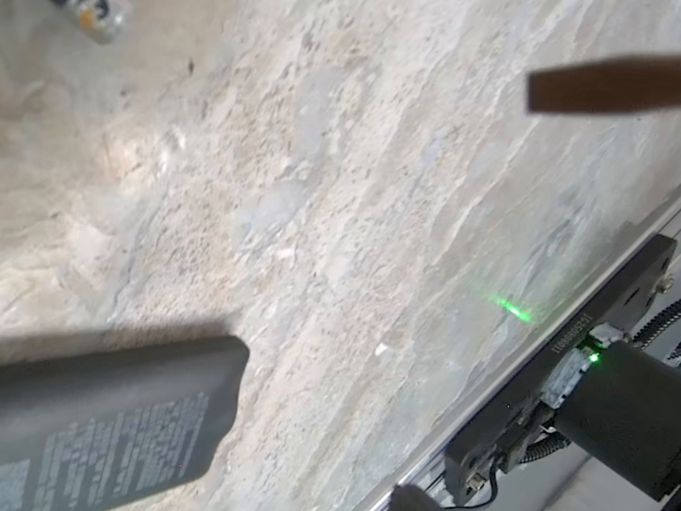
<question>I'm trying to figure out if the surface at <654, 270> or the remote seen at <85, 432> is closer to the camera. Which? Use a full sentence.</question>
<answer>The nearer to the camera, of the surface at <654, 270> and the remote seen at <85, 432>, is the remote seen at <85, 432>.</answer>
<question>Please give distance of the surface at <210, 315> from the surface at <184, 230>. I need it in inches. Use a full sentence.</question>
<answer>The estimated distance from the surface at <184, 230> to the surface at <210, 315> is 1.1 in.</answer>
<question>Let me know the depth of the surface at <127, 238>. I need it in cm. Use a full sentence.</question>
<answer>In this image, the depth of the surface at <127, 238> is roughly 9.6 cm.</answer>
